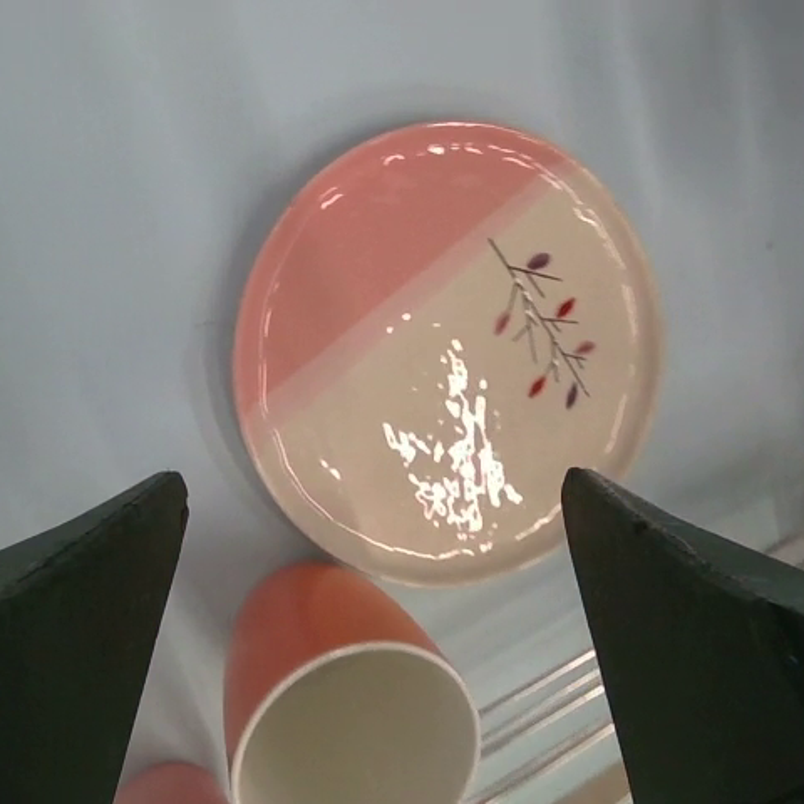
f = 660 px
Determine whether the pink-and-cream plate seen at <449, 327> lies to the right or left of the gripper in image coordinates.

right

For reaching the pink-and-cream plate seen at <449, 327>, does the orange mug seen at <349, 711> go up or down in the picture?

up

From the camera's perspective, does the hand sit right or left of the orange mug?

right

